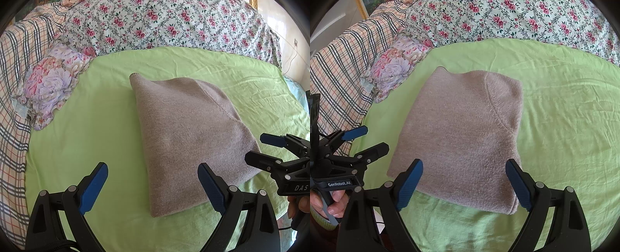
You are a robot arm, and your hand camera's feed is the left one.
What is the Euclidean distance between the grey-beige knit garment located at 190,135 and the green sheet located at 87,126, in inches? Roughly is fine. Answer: about 10in
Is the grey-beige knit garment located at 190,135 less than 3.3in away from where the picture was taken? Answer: nope
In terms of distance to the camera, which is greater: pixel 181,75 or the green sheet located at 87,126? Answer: pixel 181,75
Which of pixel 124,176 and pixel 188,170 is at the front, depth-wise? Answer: pixel 188,170
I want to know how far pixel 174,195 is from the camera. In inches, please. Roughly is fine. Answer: about 6in
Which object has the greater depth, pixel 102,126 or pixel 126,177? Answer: pixel 102,126
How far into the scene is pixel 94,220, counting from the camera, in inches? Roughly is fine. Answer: about 6in
